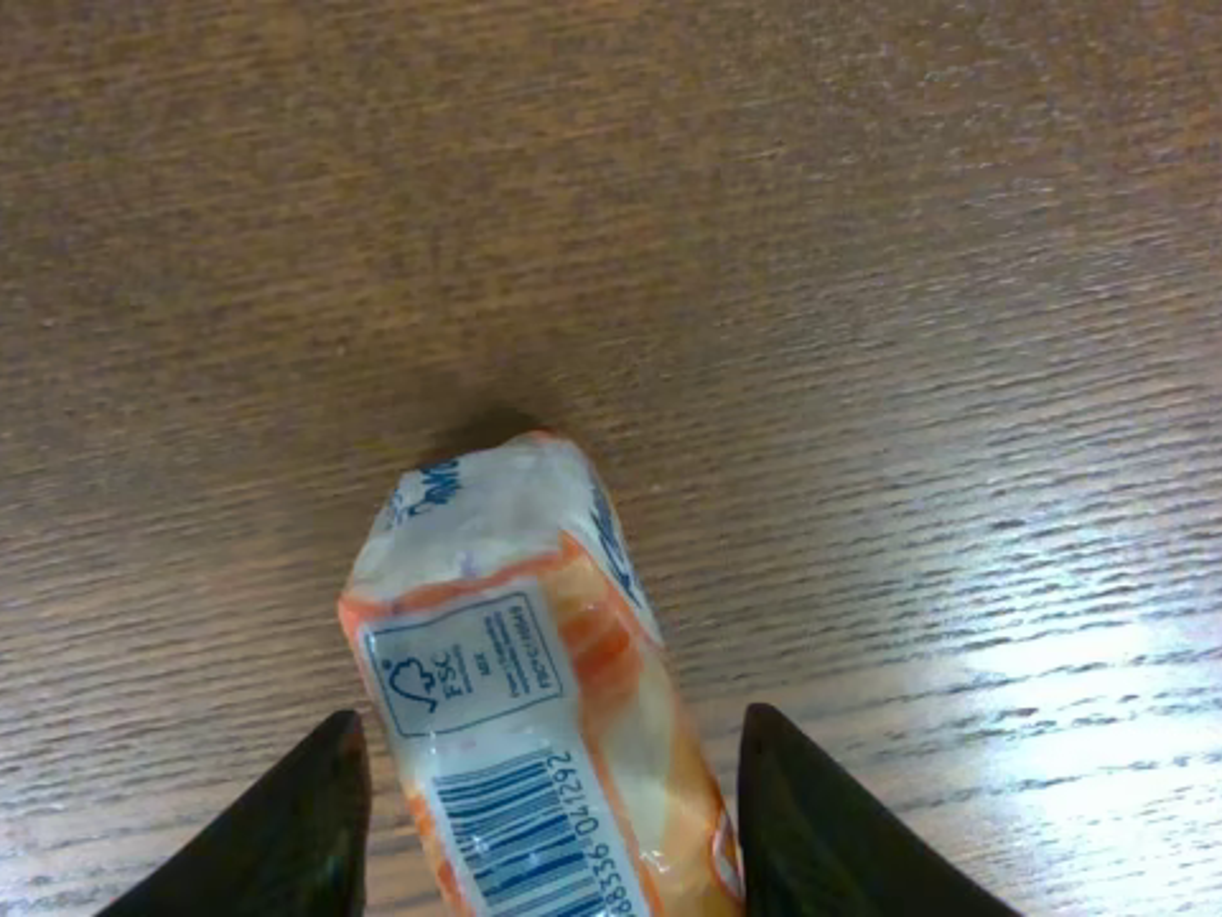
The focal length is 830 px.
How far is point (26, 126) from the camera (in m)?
0.112
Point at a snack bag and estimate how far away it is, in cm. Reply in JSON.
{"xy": [492, 610], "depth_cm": 8.1}
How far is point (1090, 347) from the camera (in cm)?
12.8
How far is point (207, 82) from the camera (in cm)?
11.3
